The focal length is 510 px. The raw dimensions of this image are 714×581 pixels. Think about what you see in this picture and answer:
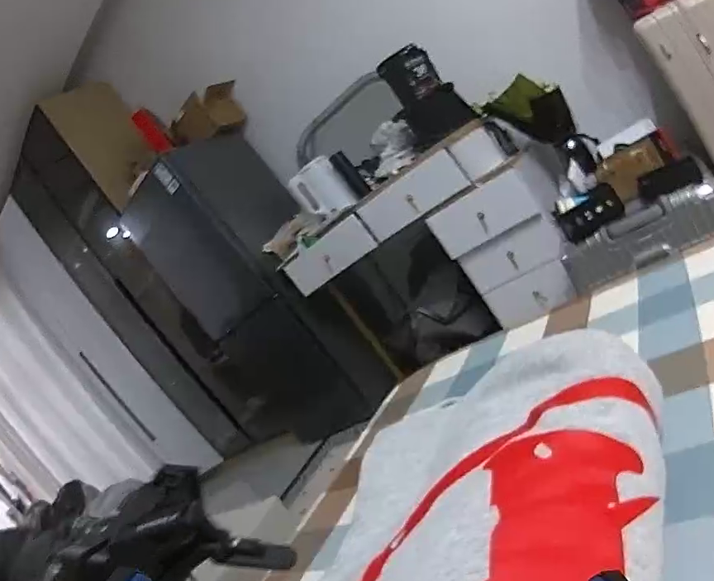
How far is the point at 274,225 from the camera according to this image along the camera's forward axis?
204.5 cm

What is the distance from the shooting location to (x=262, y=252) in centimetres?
192.8

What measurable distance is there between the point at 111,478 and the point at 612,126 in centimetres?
318.6

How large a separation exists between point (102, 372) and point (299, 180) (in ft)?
6.408

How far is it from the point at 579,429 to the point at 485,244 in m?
1.283

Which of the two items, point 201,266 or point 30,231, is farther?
point 30,231

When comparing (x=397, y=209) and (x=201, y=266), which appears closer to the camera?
(x=397, y=209)

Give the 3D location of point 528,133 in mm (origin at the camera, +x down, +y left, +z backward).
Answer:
(-502, -507, -1457)

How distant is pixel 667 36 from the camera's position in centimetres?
95.2

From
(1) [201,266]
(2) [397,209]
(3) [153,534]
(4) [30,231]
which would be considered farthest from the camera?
(4) [30,231]

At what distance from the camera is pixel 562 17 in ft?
4.670

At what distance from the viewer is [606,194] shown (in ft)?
3.480

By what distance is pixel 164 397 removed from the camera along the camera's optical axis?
2.660 metres

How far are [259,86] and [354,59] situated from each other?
1.472 feet

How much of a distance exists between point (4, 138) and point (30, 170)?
30.3 cm

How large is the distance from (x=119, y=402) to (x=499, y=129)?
8.497 ft

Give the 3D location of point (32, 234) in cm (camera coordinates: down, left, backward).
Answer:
(-43.6, 184.6, -251.8)

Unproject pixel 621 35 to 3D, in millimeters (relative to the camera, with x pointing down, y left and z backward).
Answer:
(-891, -820, -1355)

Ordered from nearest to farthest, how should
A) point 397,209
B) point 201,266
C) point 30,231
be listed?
point 397,209
point 201,266
point 30,231

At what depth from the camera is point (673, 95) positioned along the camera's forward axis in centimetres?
135.7

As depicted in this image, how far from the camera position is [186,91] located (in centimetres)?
216.8

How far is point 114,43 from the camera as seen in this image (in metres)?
2.181

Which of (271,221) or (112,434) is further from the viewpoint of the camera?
(112,434)
